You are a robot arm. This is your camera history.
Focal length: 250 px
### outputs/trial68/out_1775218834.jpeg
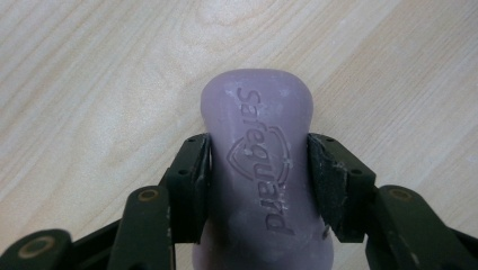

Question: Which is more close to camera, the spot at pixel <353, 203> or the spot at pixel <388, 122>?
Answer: the spot at pixel <353, 203>

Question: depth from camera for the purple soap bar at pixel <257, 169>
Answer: 84 millimeters

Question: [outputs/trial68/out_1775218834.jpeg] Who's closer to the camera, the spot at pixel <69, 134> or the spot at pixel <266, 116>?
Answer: the spot at pixel <266, 116>

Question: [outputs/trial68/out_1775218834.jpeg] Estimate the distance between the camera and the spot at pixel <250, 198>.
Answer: 82 millimeters

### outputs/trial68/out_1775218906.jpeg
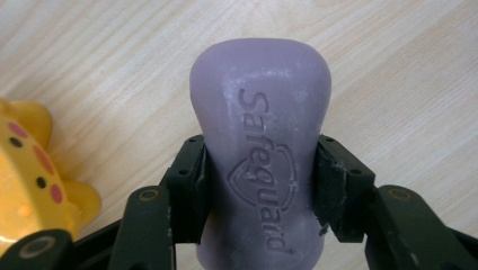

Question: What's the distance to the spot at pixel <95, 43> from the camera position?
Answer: 150 millimeters

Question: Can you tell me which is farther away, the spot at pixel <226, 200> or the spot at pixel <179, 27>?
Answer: the spot at pixel <179, 27>

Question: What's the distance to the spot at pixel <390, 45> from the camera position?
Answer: 158 millimeters

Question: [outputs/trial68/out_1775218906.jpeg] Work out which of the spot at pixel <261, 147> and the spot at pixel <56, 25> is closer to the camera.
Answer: the spot at pixel <261, 147>

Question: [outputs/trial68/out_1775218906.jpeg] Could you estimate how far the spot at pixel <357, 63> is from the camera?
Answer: 158 millimeters

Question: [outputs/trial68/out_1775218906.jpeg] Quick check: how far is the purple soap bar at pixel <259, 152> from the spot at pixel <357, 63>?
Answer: 124 millimeters

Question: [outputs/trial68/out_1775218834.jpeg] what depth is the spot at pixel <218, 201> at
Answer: 87 millimeters

